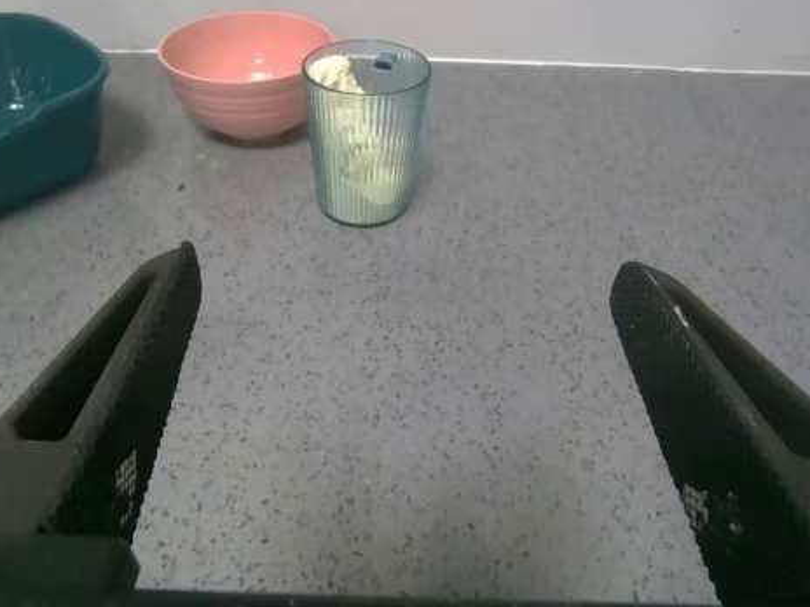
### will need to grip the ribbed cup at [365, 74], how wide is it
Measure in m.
0.072

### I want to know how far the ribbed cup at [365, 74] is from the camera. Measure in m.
0.409

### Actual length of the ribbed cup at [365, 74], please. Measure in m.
0.131

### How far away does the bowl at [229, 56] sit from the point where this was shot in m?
0.529

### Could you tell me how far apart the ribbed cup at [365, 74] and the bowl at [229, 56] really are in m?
0.186

